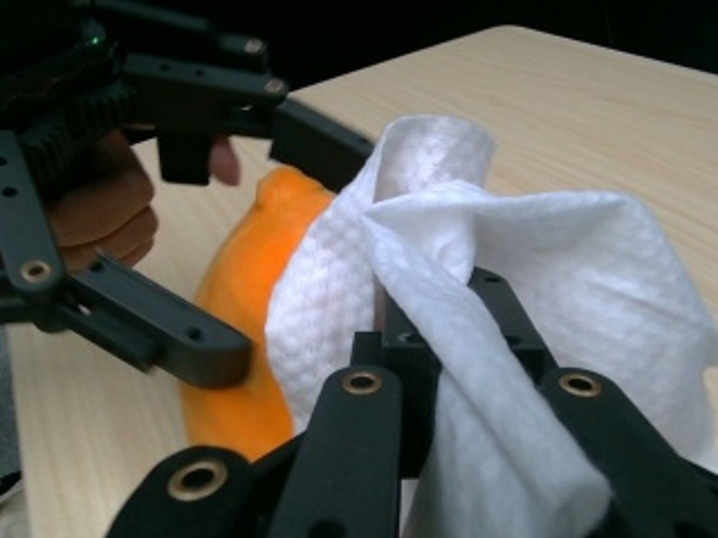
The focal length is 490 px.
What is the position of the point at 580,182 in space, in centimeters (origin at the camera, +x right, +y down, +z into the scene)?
(15.6, -6.1, 33.3)

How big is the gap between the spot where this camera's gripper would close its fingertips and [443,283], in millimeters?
25

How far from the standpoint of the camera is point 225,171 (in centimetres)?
18.5

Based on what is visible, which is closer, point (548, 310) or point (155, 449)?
point (548, 310)

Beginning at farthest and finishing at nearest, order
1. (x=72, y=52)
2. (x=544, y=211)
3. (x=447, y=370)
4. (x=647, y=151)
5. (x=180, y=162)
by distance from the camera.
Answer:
1. (x=647, y=151)
2. (x=180, y=162)
3. (x=72, y=52)
4. (x=544, y=211)
5. (x=447, y=370)

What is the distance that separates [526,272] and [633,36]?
173.0 cm

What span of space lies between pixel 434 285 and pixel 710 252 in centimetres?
26.0

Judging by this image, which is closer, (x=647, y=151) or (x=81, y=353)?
(x=81, y=353)

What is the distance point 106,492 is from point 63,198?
0.406ft

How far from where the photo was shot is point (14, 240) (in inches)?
4.39

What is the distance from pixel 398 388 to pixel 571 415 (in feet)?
0.07

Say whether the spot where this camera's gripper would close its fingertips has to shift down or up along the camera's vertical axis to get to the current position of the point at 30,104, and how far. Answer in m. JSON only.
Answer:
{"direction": "up", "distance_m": 0.051}

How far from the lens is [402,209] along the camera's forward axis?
0.10m

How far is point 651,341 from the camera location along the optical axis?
102 millimetres

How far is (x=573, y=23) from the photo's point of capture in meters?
1.29

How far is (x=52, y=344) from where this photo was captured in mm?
280

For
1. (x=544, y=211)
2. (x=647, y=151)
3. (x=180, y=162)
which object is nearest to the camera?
(x=544, y=211)

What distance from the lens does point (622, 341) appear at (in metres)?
0.10

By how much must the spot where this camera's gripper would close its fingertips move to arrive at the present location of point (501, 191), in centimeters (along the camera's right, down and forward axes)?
(8.4, -6.1, 22.5)

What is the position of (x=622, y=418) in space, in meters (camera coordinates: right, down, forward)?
(0.033, 0.019, 0.059)

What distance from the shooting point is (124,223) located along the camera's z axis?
0.18 meters

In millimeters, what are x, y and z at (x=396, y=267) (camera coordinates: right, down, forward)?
(7, 0, 86)

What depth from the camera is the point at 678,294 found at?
3.86 inches

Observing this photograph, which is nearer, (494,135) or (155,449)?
(155,449)

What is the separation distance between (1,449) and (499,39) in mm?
1201

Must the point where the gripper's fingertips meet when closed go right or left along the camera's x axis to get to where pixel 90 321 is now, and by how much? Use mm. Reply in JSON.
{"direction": "left", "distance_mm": 75}

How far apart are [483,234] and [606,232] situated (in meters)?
0.03
